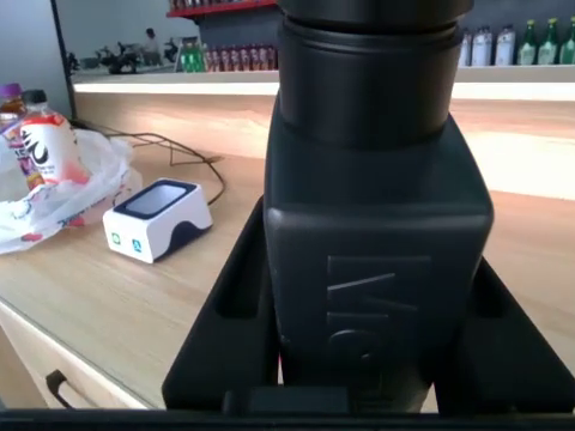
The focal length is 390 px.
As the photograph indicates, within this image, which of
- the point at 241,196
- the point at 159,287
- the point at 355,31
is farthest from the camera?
the point at 241,196

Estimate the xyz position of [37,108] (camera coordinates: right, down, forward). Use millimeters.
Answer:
(-351, -152, 578)

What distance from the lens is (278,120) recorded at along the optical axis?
7.6cm

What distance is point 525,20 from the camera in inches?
58.55

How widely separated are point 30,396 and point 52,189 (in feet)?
3.61

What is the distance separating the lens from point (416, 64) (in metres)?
0.06

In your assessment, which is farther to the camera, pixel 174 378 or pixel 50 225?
pixel 50 225

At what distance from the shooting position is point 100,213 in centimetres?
63.1

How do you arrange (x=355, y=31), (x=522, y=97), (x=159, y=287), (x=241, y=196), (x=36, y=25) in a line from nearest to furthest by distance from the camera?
(x=355, y=31)
(x=522, y=97)
(x=159, y=287)
(x=241, y=196)
(x=36, y=25)

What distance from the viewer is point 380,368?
80mm

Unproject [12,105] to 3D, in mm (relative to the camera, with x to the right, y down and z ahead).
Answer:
(-418, -168, 627)

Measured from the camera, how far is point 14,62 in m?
1.02

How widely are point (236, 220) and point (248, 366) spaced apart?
1.699 ft

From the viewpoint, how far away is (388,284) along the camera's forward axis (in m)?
0.06

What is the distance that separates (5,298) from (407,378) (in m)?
0.55

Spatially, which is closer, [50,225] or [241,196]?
[50,225]

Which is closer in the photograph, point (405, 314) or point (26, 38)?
point (405, 314)

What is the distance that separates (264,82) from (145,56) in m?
3.90

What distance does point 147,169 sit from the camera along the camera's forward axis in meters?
0.86

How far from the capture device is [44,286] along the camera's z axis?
0.50 metres

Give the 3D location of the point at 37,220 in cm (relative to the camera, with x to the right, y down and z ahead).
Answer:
(-33.5, 0.7, 55.2)

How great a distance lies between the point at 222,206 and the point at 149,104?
48.4cm

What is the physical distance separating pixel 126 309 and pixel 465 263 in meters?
0.44
